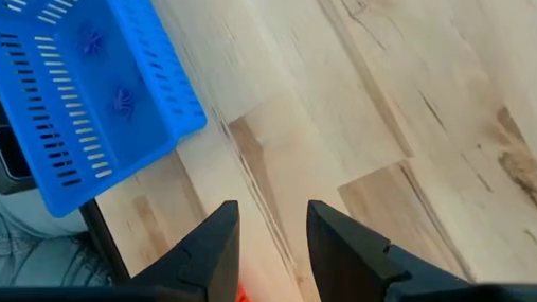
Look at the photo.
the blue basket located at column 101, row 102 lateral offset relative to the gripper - 0.119m left
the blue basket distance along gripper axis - 0.161m
